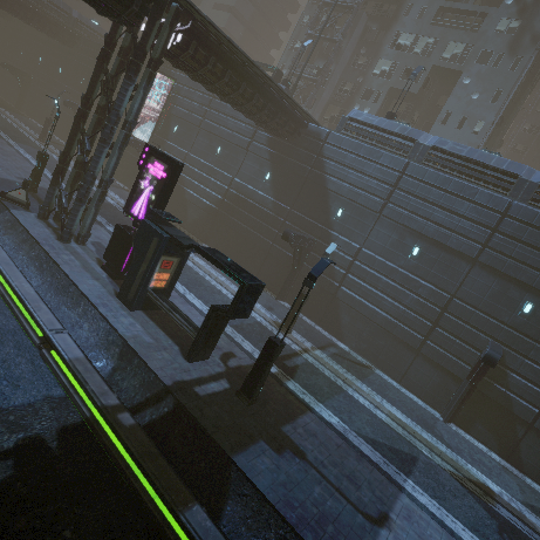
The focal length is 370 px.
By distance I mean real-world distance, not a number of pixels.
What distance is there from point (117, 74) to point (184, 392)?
1415cm

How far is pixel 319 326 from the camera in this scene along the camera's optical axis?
25273 mm

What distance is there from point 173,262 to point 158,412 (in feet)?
20.2

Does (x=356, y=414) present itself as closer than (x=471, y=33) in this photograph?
Yes

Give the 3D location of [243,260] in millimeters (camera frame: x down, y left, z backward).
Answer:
(-784, 2093, -28915)

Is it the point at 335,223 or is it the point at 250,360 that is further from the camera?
the point at 335,223

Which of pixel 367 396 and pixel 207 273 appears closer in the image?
pixel 367 396

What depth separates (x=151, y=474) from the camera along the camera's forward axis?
926cm

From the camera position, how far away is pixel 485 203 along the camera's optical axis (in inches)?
804

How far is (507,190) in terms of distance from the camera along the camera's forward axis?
67.2 ft

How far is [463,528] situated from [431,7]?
140 feet

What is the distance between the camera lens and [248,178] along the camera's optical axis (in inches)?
1145

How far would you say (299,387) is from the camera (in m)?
16.1

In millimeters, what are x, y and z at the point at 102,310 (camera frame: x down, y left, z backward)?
(1505, 6280, -14069)

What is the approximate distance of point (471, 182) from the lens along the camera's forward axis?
21516 mm

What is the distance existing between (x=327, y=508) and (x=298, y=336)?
37.1ft

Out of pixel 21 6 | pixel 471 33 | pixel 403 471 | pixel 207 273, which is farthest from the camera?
pixel 21 6

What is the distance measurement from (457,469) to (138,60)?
2214cm

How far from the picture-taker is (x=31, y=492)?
27.2ft

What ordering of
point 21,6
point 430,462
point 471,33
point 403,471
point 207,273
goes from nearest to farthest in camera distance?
point 403,471 < point 430,462 < point 207,273 < point 471,33 < point 21,6

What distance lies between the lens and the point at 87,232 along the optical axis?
1846 centimetres

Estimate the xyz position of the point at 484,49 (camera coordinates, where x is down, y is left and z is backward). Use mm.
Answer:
(-20246, -19647, -33563)

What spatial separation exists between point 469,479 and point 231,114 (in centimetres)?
2811
